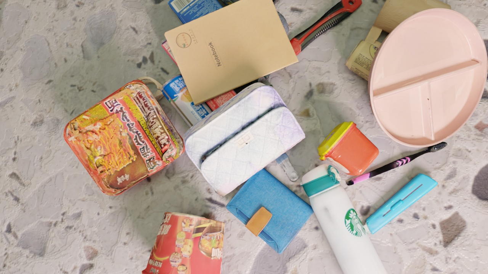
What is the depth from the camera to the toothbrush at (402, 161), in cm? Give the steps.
Opposite edges: (347, 183), (447, 143)
Real size across the line of sight ≈ 19.4 cm
Apparent size = √((447 − 347)² + (183 − 143)²) = 108 px
Focal length ≈ 350 px
Depth = focal length × real size ÷ apparent size = 350 × 19.4 ÷ 108 = 62.9 cm
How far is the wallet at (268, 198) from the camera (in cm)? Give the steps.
Opposite edges: (242, 186), (298, 233)
Real size across the line of sight ≈ 13.4 cm
Apparent size = √((298 − 242)² + (233 − 186)²) = 73 px
Depth = focal length × real size ÷ apparent size = 350 × 13.4 ÷ 73 = 64.2 cm
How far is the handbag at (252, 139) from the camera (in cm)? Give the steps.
Opposite edges: (197, 168), (286, 105)
Real size across the line of sight ≈ 19.3 cm
Apparent size = √((286 − 197)² + (168 − 105)²) = 109 px
Depth = focal length × real size ÷ apparent size = 350 × 19.3 ÷ 109 = 62.0 cm
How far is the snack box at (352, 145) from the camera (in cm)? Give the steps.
Opposite edges: (329, 134), (368, 167)
Real size across the line of sight ≈ 9.0 cm
Apparent size = √((368 − 329)² + (167 − 134)²) = 51 px
Depth = focal length × real size ÷ apparent size = 350 × 9.0 ÷ 51 = 61.8 cm
